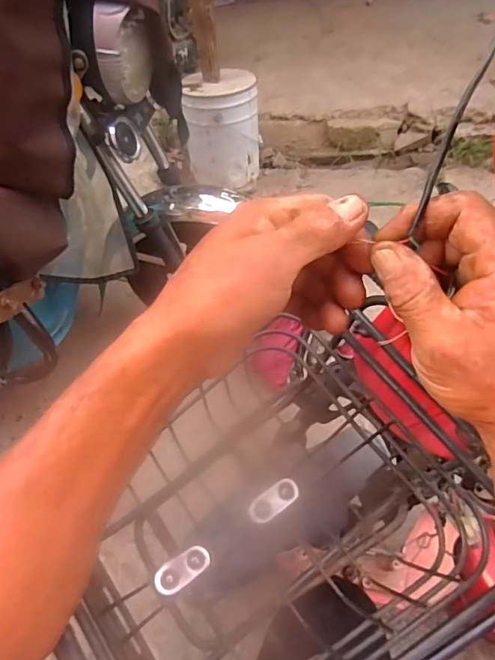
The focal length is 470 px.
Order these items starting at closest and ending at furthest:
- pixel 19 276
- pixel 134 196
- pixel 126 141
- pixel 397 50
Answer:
pixel 19 276, pixel 126 141, pixel 134 196, pixel 397 50

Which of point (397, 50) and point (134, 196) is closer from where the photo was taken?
point (134, 196)

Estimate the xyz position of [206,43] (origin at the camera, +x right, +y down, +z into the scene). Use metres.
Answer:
(-0.140, -0.972, 1.586)

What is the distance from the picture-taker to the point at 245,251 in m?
0.230

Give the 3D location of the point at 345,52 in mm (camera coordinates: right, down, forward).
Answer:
(495, -1403, 2376)

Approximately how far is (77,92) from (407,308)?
0.704 m

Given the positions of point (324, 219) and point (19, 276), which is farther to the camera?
point (19, 276)

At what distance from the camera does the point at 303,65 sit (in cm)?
235.7

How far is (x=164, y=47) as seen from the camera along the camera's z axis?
33.04 inches

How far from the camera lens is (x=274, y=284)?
22.5cm

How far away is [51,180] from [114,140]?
0.252 metres

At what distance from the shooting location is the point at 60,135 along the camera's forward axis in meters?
0.579

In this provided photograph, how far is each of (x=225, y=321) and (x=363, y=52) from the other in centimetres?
259.0

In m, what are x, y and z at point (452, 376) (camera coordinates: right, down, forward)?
(0.099, 0.023, 0.230)

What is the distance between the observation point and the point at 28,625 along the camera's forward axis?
0.256 m

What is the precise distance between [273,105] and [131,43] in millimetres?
1524

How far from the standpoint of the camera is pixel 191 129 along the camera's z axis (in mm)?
1723

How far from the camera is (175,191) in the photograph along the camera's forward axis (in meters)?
1.073

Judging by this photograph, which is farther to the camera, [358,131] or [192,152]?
[358,131]

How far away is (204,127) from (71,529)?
66.08 inches

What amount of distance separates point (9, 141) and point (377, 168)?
1832mm

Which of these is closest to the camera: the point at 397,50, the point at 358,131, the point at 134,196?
the point at 134,196

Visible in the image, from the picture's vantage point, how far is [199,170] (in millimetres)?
1862
